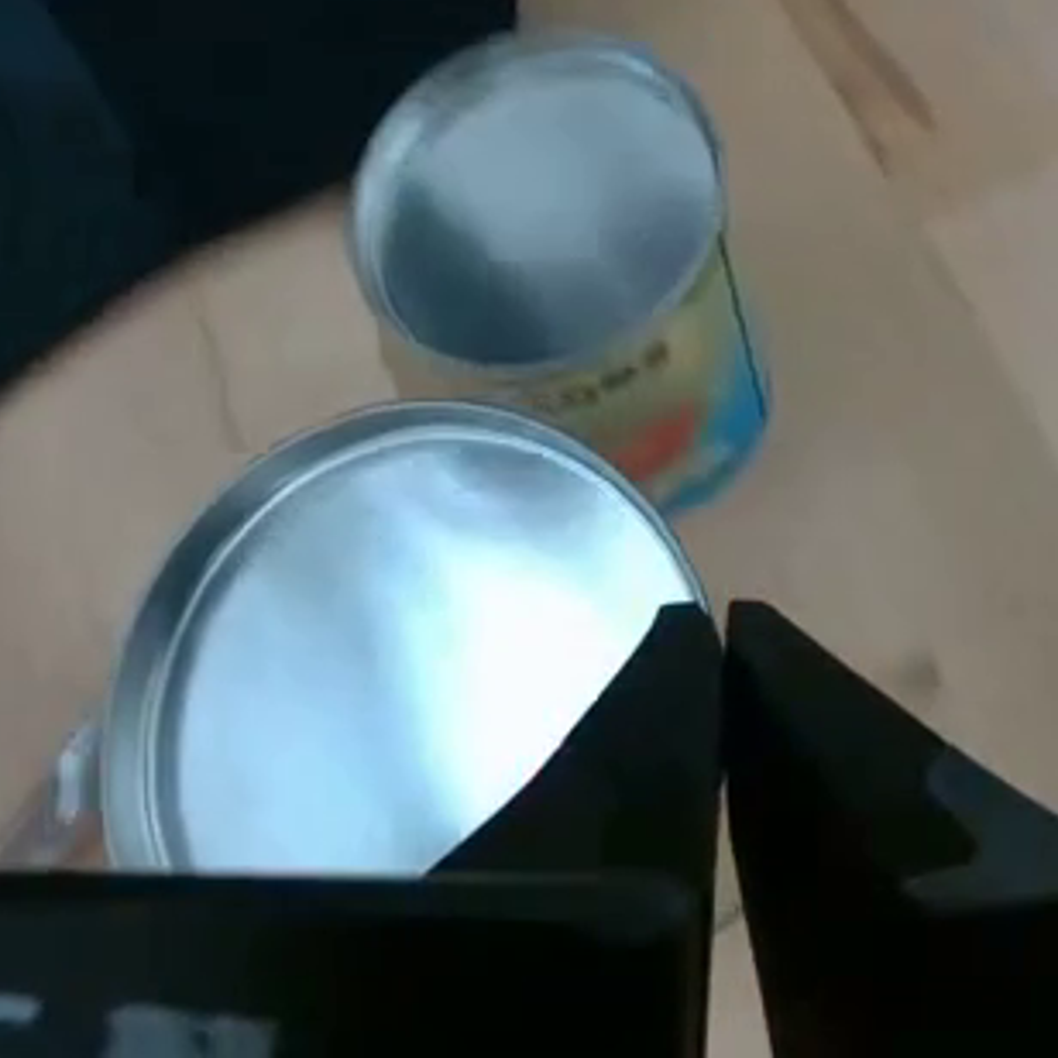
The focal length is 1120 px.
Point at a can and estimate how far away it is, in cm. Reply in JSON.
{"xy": [541, 197], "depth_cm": 19.8}
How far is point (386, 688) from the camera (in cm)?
12.8
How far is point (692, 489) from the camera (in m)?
0.264
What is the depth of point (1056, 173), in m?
0.279
